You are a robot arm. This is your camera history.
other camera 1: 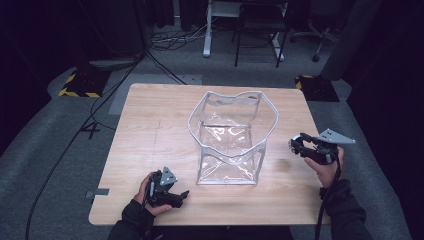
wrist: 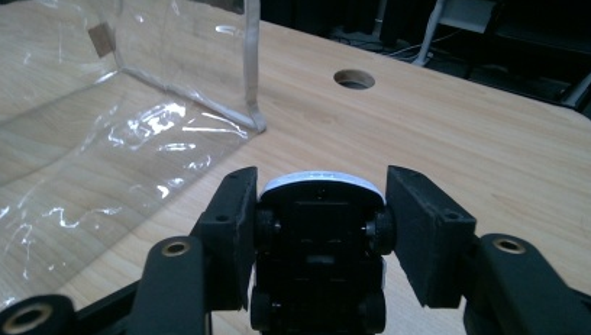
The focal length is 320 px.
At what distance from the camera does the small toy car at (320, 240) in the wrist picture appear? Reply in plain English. The photo places the small toy car at (320, 240) in the wrist picture at a depth of 9.2 centimeters.
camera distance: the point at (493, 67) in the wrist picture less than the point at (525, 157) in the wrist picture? no
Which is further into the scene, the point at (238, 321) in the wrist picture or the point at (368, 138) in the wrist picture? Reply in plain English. Measured from the camera, the farther of the point at (238, 321) in the wrist picture and the point at (368, 138) in the wrist picture is the point at (368, 138) in the wrist picture.
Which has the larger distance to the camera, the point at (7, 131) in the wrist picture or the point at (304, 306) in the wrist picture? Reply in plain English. Comparing the point at (7, 131) in the wrist picture with the point at (304, 306) in the wrist picture, the object at greater depth is the point at (7, 131) in the wrist picture.
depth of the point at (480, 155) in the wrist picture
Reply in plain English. The point at (480, 155) in the wrist picture appears at a camera distance of 28.2 centimeters.
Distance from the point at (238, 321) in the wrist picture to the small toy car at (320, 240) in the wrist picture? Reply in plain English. The Euclidean distance from the small toy car at (320, 240) in the wrist picture to the point at (238, 321) in the wrist picture measures 11.0 centimeters.
